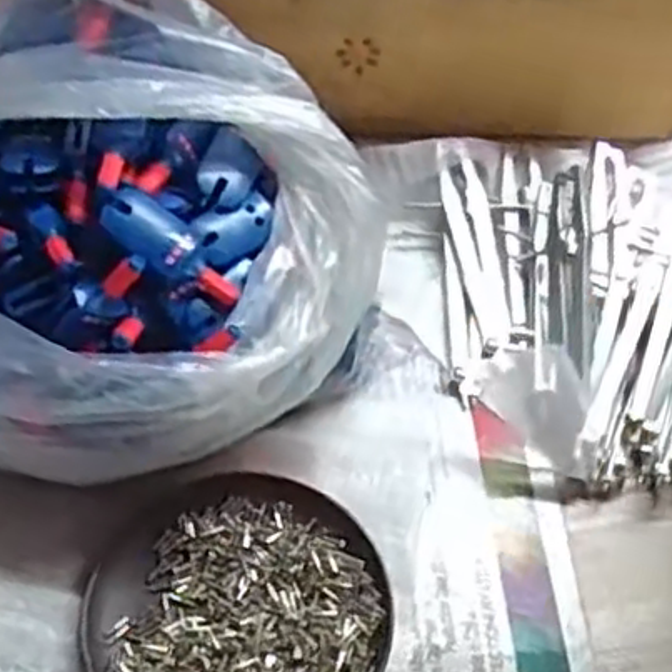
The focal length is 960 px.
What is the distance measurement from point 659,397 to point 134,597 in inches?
9.39

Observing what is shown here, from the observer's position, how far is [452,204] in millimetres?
479

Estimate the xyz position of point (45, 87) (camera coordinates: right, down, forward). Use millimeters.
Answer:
(-106, -89, 361)

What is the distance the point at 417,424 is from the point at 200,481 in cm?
10.1

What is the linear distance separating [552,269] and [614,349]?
0.155 feet

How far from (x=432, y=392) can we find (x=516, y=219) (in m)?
0.105

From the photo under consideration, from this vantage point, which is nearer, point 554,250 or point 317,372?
point 317,372

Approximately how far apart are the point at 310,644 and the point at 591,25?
0.323 m

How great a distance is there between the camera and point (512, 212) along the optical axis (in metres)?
0.486

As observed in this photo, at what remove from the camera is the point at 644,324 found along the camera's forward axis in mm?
430

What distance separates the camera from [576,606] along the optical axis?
385 millimetres

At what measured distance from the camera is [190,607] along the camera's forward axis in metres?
0.375

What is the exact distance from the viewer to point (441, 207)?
1.591 feet

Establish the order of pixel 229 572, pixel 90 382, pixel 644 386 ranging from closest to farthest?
pixel 90 382 < pixel 229 572 < pixel 644 386

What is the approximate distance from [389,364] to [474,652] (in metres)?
0.136

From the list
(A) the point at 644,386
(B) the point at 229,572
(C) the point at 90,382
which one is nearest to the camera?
(C) the point at 90,382

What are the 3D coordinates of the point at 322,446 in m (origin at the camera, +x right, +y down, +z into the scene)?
(-0.006, 0.049, 0.420)

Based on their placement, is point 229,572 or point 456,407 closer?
point 229,572

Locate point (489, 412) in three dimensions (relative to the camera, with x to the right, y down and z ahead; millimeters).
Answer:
(70, 35, 434)

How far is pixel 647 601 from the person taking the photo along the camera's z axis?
388mm

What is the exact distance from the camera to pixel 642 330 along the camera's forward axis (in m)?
0.429

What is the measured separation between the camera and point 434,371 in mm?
444

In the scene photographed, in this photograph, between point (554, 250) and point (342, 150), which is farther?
point (554, 250)
